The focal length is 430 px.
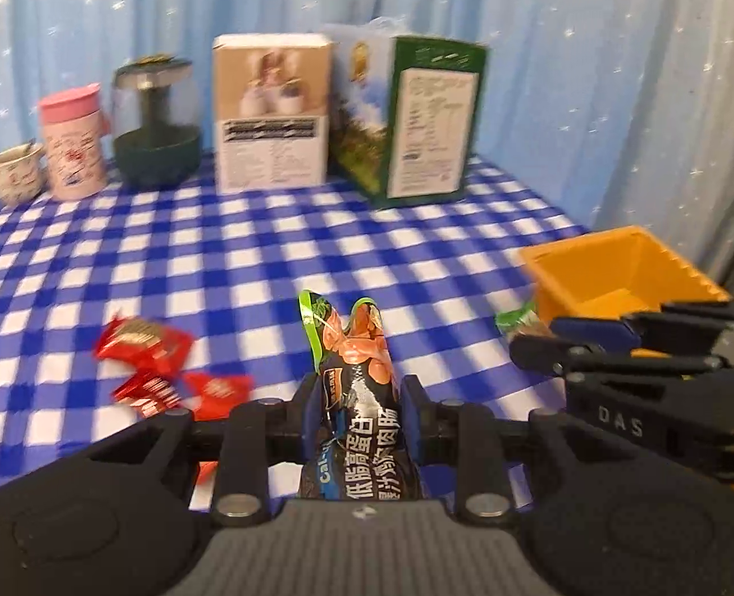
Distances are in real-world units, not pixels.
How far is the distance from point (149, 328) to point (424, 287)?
0.234 m

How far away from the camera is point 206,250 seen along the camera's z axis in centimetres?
39.1

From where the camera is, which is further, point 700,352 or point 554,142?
point 554,142

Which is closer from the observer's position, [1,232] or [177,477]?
[177,477]

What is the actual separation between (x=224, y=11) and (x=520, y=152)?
661 mm

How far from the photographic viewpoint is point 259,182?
0.496 m

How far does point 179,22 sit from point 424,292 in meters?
0.642

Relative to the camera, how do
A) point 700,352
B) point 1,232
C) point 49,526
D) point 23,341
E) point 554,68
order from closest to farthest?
point 49,526 → point 700,352 → point 23,341 → point 1,232 → point 554,68

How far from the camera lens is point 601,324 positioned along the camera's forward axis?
18.8 centimetres

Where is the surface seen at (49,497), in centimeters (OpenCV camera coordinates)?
(-5.4, 3.5, 5.2)

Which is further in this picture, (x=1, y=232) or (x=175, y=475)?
(x=1, y=232)

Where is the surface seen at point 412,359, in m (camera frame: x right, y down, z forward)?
(0.034, 0.046, 0.315)

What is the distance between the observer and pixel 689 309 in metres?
0.164

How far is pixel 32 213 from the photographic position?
1.354 ft

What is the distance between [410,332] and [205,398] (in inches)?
6.68

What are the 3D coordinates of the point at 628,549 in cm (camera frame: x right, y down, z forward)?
(3.8, 3.7, 4.5)

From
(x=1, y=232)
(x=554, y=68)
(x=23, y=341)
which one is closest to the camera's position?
(x=23, y=341)

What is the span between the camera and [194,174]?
0.519 m

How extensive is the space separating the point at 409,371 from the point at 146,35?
729 millimetres

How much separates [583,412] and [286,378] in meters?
0.204

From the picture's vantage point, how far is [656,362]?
13.0 cm

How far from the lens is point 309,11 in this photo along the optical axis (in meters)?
0.535

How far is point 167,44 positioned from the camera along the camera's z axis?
59.9cm
